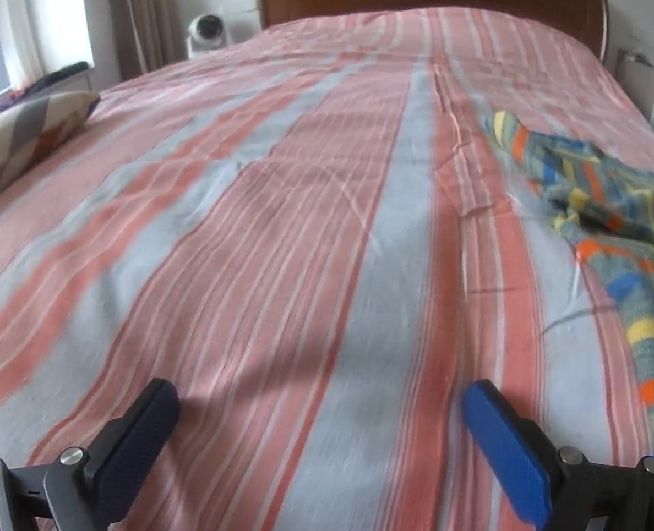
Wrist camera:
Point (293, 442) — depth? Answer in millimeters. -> 81 millimeters
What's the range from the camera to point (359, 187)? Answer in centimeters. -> 17.8 centimeters
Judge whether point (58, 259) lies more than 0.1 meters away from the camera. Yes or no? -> yes
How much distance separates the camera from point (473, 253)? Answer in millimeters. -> 137 millimeters
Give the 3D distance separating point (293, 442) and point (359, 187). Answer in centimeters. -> 13.4 centimeters
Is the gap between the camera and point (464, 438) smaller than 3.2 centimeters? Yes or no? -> no
